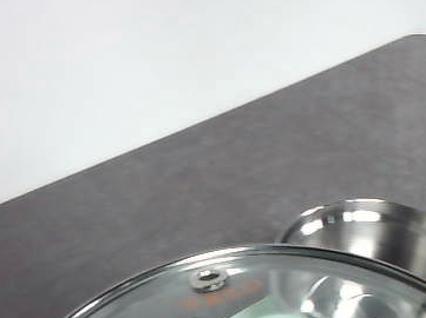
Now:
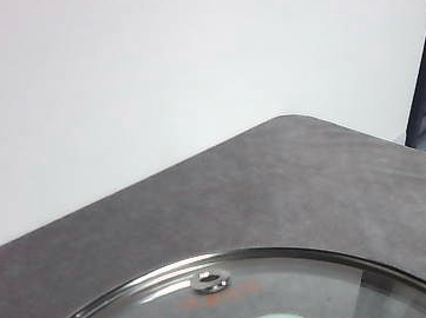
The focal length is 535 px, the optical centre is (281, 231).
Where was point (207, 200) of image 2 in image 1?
[341, 105]
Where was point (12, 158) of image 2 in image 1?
[210, 59]
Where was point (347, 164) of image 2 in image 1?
out of view
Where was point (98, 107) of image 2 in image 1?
[270, 23]
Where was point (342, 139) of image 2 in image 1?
out of view
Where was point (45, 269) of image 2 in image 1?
[226, 143]
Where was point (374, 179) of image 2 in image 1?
out of view
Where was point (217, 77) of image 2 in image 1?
out of view
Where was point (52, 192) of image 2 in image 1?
[231, 87]
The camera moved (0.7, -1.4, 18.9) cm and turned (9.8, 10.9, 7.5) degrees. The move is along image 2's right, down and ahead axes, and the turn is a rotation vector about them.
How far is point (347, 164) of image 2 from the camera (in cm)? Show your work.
Match in image 1: out of view, so can't triangulate
Depth by eye ≈ 75.0 cm
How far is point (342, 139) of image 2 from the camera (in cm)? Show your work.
Match in image 1: out of view, so can't triangulate
Depth by eye ≈ 82.2 cm
